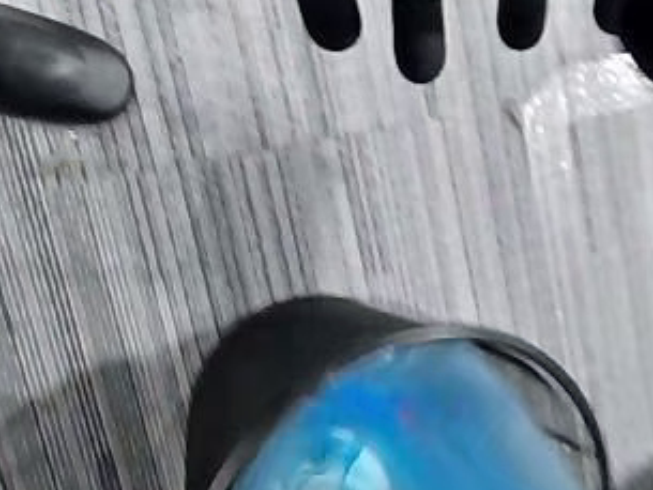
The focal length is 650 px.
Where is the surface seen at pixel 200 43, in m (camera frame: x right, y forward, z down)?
(-0.088, 0.491, -0.147)

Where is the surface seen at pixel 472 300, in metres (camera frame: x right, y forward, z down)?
(0.128, 0.562, 0.050)

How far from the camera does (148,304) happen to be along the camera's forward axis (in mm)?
498

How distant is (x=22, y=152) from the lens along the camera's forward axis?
0.470 m

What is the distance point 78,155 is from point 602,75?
0.452 metres

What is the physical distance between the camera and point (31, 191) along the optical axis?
0.474 meters

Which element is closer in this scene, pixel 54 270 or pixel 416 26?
pixel 416 26

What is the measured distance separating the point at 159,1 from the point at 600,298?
0.460 m

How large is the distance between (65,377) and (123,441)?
59 mm

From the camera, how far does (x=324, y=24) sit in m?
0.175

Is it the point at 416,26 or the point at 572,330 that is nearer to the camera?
the point at 416,26

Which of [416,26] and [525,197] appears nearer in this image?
[416,26]

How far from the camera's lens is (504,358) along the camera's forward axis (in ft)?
1.034

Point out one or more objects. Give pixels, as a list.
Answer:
- bin (260, 381)

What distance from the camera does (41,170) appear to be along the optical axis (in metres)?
0.475

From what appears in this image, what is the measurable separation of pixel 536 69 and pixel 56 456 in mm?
472

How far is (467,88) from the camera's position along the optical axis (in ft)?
1.786

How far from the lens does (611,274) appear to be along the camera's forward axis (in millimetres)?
602
